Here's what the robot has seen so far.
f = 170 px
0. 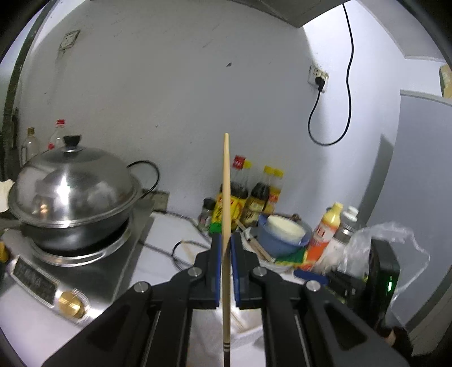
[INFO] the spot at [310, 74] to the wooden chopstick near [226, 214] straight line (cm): 65.3
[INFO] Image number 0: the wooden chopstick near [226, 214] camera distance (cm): 14.2
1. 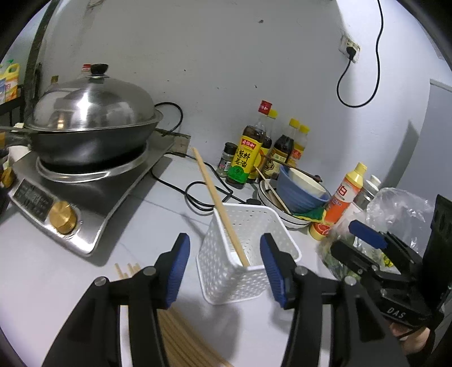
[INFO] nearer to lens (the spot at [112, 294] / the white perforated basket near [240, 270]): spot at [112, 294]
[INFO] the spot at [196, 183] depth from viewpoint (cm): 47.1
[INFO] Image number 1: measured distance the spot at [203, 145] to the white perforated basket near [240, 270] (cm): 49.0
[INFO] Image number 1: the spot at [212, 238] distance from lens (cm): 21.7
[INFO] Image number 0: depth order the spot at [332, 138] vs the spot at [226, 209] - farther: spot at [332, 138]
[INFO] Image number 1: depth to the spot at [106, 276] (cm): 19.1
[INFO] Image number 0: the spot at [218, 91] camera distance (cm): 47.5
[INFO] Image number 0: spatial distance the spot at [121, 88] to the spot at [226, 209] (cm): 55.0
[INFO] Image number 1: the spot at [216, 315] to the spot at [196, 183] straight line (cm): 33.9
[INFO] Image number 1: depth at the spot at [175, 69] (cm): 43.2
